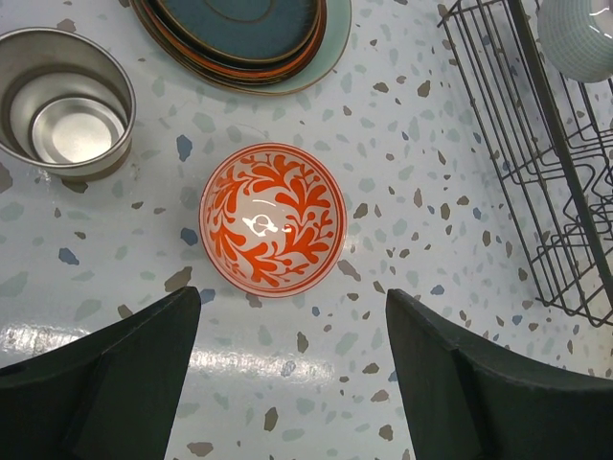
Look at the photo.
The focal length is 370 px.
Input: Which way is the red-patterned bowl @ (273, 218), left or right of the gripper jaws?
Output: left
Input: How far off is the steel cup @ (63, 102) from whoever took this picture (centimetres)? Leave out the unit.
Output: 27.3
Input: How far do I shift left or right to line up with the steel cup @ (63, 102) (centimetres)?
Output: 17.4 to the left
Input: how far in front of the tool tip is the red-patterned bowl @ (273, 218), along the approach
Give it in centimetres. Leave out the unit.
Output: 14.3
